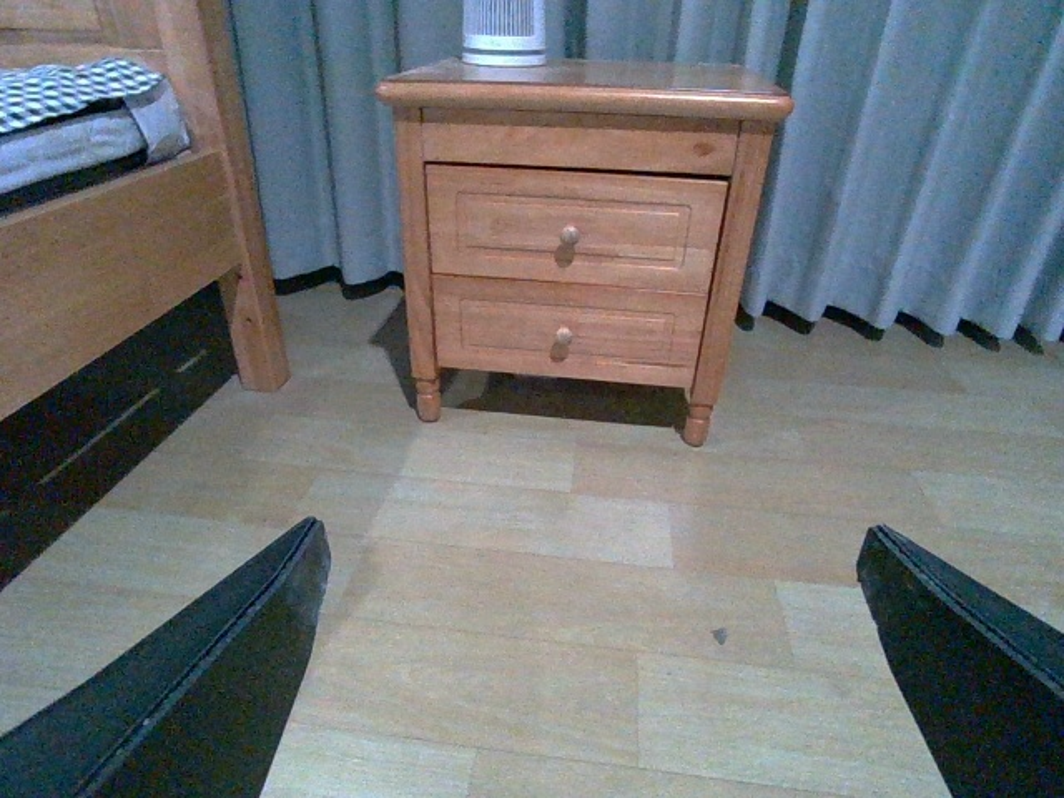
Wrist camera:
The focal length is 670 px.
The object referred to as the drawer at (589, 228) is roughly 0.36 m long.
The estimated width of the drawer at (589, 228) is 0.14 m.
From the viewpoint of this photo, the nightstand is 0.81 m away.
Taking depth into account, the nightstand at (582, 195) and the drawer at (589, 228) are 0.04 m apart.
